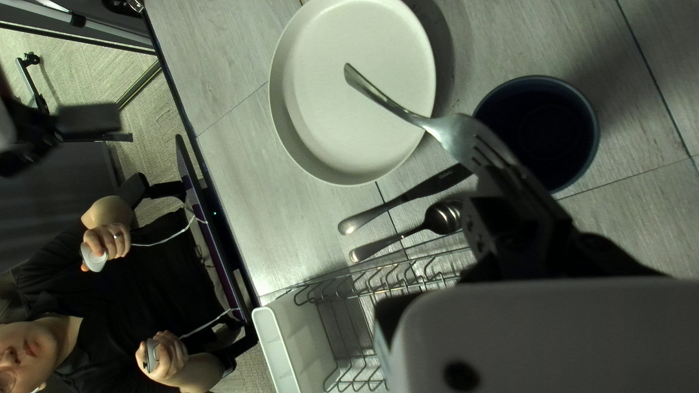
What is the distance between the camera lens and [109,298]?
107.9cm

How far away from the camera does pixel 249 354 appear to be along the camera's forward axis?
210.7 centimetres

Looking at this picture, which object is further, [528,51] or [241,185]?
[241,185]

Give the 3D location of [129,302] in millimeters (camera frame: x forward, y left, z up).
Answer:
(1084, 594, -300)

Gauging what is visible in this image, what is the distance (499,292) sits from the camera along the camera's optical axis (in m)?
0.08

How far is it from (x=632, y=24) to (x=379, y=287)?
15.95 inches

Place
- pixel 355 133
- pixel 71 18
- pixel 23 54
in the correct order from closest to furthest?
pixel 355 133 < pixel 71 18 < pixel 23 54

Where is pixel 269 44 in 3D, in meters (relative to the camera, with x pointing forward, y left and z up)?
(0.583, 0.112, 0.221)

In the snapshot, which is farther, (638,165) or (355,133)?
(355,133)

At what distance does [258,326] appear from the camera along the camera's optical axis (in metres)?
0.55

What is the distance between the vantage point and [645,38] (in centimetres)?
35.4

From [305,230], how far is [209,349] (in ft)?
2.53

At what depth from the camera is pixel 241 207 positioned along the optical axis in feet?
2.21

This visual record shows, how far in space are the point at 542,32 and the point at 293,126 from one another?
0.34m

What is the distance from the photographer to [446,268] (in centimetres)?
49.3

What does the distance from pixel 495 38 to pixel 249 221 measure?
458 millimetres

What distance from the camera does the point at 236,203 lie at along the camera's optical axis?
0.68 meters

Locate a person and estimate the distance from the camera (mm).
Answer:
(138, 270), 1117 mm
